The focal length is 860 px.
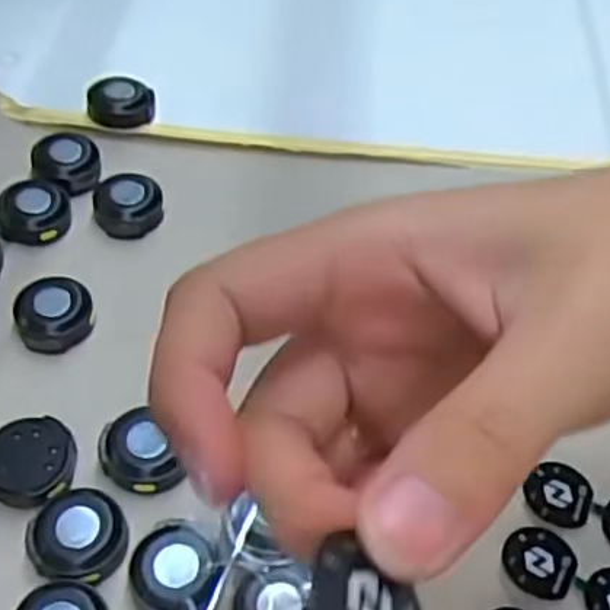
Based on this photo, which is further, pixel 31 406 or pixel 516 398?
pixel 31 406

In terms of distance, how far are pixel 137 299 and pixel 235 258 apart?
7.76 inches

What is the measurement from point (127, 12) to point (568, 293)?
0.44 meters

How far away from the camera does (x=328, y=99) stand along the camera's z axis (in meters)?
0.57

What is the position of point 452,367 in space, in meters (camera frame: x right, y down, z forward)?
(0.033, 0.014, 0.194)

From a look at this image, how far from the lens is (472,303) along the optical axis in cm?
17.4

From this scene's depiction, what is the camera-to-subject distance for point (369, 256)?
17.1cm

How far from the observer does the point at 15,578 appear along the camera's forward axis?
0.887 ft

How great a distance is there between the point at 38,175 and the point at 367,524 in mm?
275

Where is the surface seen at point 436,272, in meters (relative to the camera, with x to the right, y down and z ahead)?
(0.026, -0.006, 0.173)

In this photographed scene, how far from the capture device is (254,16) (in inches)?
20.91

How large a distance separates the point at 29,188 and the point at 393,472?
0.26 m

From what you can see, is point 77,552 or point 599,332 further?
point 77,552

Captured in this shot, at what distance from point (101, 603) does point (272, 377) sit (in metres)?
0.12

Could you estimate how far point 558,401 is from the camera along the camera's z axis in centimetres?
15.1

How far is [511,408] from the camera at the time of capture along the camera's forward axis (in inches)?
5.82

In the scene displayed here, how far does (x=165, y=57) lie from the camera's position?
546mm

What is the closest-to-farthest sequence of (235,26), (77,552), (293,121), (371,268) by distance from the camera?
(371,268) < (77,552) < (235,26) < (293,121)

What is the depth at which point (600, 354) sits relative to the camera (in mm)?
154

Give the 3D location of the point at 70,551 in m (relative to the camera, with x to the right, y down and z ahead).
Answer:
(-0.073, 0.076, 0.263)

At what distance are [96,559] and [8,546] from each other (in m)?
0.04

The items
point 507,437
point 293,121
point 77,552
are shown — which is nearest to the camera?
point 507,437

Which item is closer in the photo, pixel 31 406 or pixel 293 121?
pixel 31 406
